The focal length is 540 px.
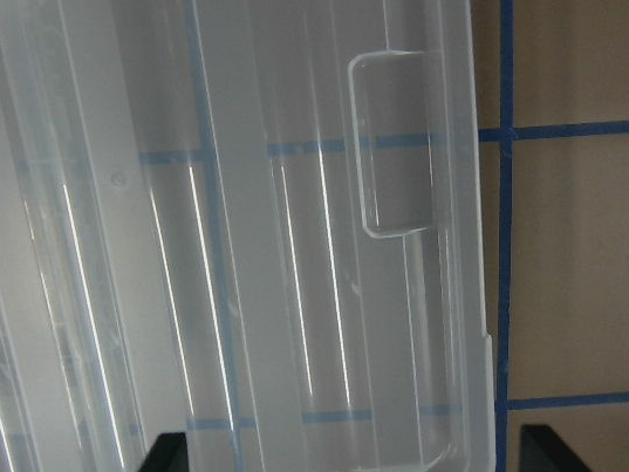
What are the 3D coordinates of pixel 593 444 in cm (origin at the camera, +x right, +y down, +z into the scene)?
(25.5, 19.1, 49.6)

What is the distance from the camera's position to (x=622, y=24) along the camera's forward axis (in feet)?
1.390

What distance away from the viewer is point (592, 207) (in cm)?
45.2

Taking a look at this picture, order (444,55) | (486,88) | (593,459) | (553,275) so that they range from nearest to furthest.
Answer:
(444,55) < (486,88) < (553,275) < (593,459)

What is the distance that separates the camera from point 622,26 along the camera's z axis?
1.391 feet

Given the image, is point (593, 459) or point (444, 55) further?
point (593, 459)

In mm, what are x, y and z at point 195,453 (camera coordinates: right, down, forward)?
(-95, 173, 430)

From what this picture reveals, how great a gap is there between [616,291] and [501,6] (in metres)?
0.255

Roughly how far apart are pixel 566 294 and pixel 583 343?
0.049 m

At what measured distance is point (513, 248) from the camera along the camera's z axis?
458mm

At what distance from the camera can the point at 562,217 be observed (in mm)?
453

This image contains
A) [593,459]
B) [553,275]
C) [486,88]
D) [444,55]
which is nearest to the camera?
[444,55]

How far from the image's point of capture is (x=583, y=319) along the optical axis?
18.57 inches

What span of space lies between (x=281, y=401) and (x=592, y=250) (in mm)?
287

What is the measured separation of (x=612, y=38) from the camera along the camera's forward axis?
0.426m

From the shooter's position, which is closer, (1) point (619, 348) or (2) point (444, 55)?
(2) point (444, 55)

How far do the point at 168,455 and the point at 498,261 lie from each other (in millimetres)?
382

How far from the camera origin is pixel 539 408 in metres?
0.488

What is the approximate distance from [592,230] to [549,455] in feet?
1.235

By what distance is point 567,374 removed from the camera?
18.96 inches

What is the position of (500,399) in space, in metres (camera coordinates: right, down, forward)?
(0.166, 0.147, 0.486)

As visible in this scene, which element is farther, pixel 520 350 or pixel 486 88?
pixel 520 350

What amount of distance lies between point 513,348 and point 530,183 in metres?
0.144
